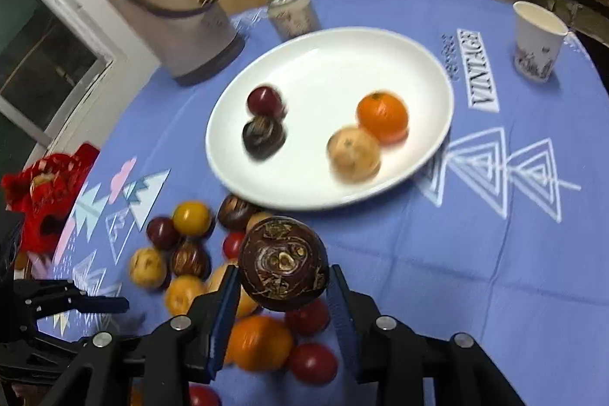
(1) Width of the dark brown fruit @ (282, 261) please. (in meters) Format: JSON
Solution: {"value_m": 0.039}
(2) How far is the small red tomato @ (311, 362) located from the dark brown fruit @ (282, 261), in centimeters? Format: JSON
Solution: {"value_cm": 9.2}
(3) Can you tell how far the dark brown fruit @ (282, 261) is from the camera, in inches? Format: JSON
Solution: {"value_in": 4.2}
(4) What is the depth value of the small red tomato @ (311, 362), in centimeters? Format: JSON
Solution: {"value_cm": 15.2}
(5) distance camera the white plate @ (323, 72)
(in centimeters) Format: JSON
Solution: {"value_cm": 29.4}
